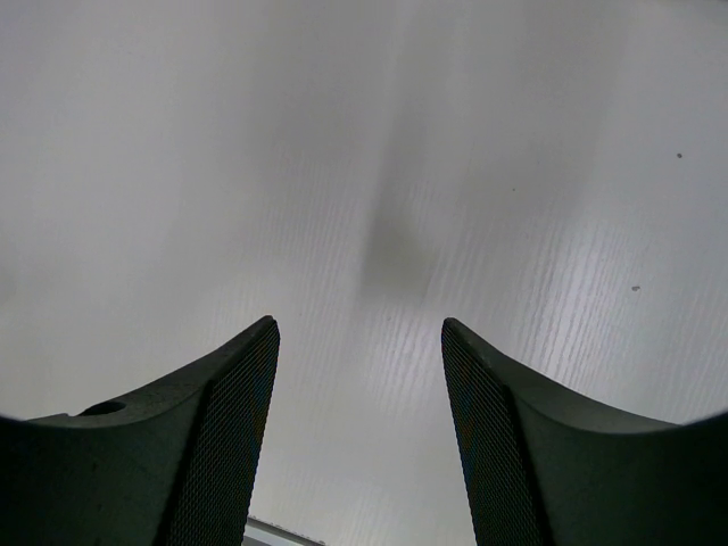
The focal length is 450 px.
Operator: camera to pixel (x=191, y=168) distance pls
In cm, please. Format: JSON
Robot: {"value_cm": 28.1}
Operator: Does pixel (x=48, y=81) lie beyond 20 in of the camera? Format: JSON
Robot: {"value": false}
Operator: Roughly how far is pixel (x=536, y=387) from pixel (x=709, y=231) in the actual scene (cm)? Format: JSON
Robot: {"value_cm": 20.6}
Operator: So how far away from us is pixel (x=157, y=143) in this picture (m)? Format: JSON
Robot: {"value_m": 0.283}
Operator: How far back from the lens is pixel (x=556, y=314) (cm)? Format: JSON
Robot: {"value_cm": 24.8}
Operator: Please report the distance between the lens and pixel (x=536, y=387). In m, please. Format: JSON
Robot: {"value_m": 0.087}
